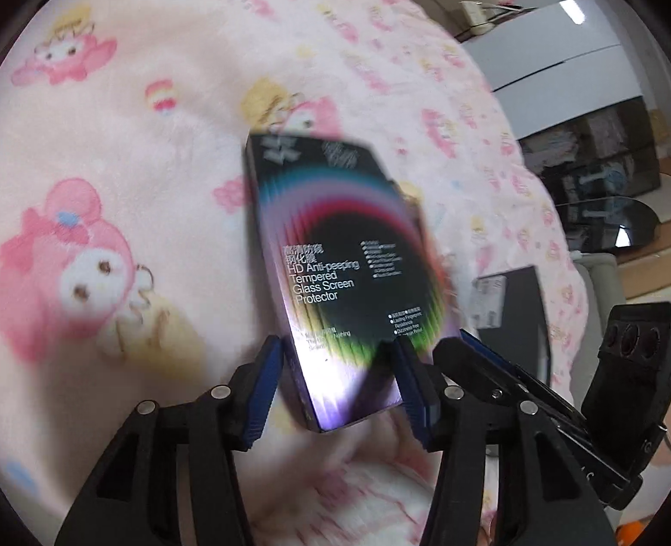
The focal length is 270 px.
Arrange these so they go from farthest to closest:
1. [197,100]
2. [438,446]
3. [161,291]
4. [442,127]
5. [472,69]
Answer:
[472,69], [442,127], [197,100], [161,291], [438,446]

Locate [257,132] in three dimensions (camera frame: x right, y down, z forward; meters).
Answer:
(-0.047, -0.086, 0.141)

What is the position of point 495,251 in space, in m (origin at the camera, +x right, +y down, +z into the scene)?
(0.302, -0.041, 0.432)

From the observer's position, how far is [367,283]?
13.2 centimetres

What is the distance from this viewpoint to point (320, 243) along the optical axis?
12.9cm

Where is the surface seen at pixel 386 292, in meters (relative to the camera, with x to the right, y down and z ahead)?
(0.026, 0.010, 0.135)

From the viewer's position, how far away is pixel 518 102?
116.2cm

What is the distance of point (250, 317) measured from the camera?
5.27 inches

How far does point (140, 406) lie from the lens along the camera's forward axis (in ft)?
0.200

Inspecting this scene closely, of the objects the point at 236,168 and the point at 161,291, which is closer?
the point at 161,291

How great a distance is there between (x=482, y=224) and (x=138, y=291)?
0.469 m

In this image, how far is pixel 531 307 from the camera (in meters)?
0.277

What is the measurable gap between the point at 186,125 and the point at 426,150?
1.007 ft

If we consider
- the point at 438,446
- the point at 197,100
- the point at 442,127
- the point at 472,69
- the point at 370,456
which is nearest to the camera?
the point at 438,446

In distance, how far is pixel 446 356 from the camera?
11.7 cm

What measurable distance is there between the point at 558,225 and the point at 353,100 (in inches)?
40.02

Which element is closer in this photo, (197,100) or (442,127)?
(197,100)

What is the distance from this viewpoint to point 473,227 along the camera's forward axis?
380mm

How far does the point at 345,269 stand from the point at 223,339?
69mm

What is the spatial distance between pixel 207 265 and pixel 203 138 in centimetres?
8.0

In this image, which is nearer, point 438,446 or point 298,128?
point 438,446

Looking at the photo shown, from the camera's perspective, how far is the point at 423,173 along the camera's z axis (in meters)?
0.310

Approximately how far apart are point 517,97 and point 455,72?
1198 mm
